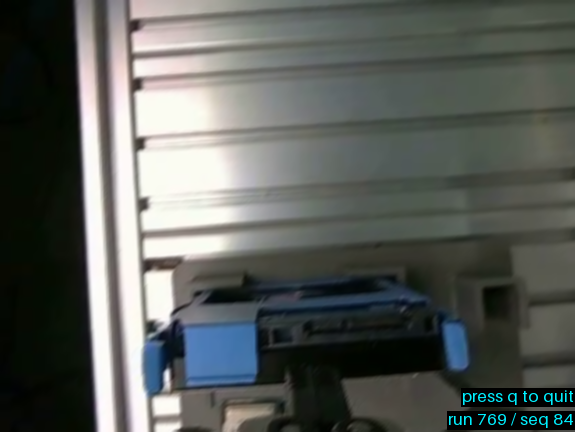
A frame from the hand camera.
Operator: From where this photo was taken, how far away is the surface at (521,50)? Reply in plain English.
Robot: The surface at (521,50) appears at a camera distance of 36.0 cm.
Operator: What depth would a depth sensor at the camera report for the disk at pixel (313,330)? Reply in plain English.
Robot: The disk at pixel (313,330) sits 20.5 cm from the camera.
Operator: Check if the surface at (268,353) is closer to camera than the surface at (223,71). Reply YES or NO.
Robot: YES
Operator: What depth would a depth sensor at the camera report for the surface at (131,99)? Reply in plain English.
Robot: The distance between the lens and the surface at (131,99) is 35.6 cm.
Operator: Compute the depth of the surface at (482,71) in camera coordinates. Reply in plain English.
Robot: In this image, the depth of the surface at (482,71) is roughly 36.0 cm.
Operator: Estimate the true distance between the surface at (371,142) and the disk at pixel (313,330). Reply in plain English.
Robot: The estimated distance from the disk at pixel (313,330) to the surface at (371,142) is 18.4 cm.
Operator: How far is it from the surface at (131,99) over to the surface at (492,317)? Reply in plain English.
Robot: The estimated distance from the surface at (492,317) to the surface at (131,99) is 26.6 cm.
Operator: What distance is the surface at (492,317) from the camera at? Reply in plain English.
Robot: The range from the camera to the surface at (492,317) is 34.1 cm.
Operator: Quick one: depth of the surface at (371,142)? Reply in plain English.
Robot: Along the camera's viewing axis, the surface at (371,142) is 35.9 cm out.
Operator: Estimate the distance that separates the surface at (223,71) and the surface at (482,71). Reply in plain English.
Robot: The real-world distance between the surface at (223,71) and the surface at (482,71) is approximately 17.1 cm.
